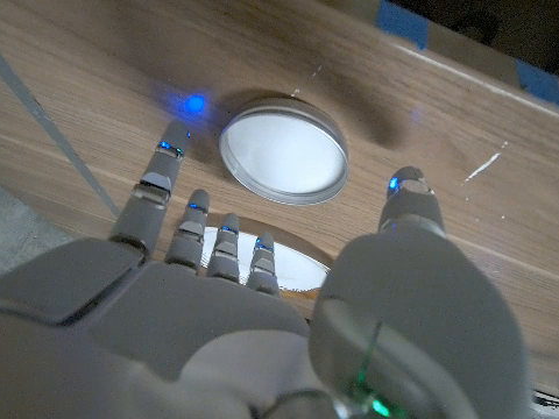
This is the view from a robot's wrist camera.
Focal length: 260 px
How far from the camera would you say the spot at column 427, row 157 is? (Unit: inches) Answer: 6.0 inches.
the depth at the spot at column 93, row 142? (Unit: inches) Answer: 9.1 inches.
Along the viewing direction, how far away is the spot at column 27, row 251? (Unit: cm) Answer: 52.4 centimetres.
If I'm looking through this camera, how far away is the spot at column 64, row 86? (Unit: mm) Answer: 179 millimetres.
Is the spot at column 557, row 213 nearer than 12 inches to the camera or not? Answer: Yes.
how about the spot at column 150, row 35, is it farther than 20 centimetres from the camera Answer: No.
